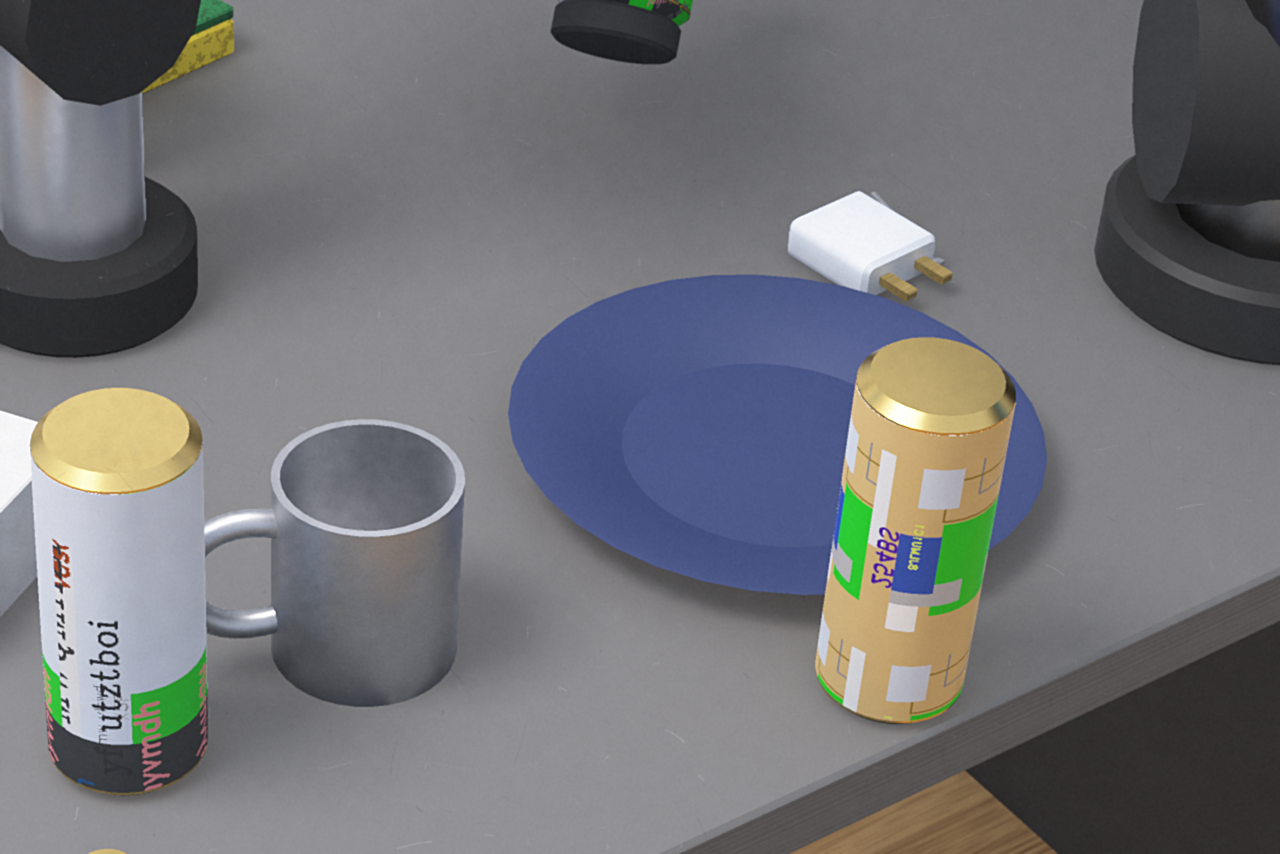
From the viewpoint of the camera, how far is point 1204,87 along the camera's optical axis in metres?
1.157

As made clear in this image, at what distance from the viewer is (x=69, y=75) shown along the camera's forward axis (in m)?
1.083

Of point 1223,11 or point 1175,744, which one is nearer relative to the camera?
point 1223,11

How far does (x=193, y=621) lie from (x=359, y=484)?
0.369 ft

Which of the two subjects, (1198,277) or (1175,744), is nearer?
(1198,277)

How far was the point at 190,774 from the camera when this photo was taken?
0.970 metres

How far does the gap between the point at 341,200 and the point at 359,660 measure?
1.091ft

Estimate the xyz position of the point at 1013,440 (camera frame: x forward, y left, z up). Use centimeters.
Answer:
(113.4, -14.6, -0.5)

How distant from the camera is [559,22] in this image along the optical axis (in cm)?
127.4

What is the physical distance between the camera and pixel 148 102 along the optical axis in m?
1.325

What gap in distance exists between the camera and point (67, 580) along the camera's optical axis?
0.905 meters

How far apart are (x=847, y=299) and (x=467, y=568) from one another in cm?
22.8

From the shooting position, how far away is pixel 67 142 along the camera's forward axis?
1.120 metres

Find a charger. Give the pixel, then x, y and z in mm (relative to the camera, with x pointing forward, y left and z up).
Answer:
(865, 247), at (1233, -96, 76)

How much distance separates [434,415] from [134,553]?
0.264 metres

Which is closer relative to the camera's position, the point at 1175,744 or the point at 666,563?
the point at 666,563

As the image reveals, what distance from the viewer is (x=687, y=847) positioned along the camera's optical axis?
0.962m

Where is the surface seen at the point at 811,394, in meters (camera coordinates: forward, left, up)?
(1.169, -0.069, 0.013)
